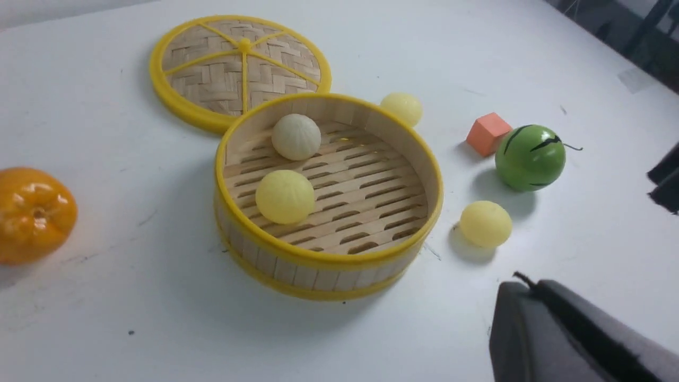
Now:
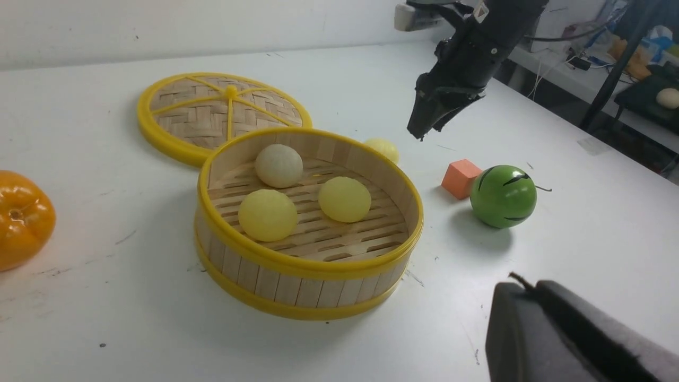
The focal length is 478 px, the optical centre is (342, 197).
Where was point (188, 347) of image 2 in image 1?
[212, 333]
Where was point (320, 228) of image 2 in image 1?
[338, 204]
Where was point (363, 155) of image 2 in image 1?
[383, 121]
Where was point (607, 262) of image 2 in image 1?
[634, 223]
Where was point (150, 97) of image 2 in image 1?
[162, 53]
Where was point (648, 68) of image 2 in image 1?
out of view
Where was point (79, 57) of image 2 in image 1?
[87, 4]
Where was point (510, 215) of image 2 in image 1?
[535, 181]
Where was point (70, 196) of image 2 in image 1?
[90, 173]
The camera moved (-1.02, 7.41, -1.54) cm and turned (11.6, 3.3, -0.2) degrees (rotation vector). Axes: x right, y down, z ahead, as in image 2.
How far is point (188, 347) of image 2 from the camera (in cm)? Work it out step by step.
Same point in image 1: (212, 333)
Lens distortion: small
Corrected for the turn = (212, 333) rotated by (-11.6, -3.3, 0.2) degrees = (169, 449)
Disparity in y = 449 - 347 = 102 px
Pixels from centre = 449 - 197 = 252 px
Depth = (focal length * move down - pixels from centre * move ahead) / disparity = (478 * 7.41 - 252 * (-1.54)) / 102 = (3541.98 - (-388.08)) / 102 = 3930.06 / 102 = 38.5 cm
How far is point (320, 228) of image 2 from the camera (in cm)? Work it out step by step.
Same point in image 1: (338, 204)
Lens distortion: small
Corrected for the turn = (338, 204) rotated by (-11.6, -3.3, 0.2) degrees = (310, 303)
Disparity in y = 303 - 228 = 75 px
Pixels from centre = 303 - 197 = 106 px
Depth = (focal length * move down - pixels from centre * move ahead) / disparity = (478 * 7.41 - 106 * (-1.54)) / 75 = (3541.98 - (-163.24)) / 75 = 3705.22 / 75 = 49.4 cm
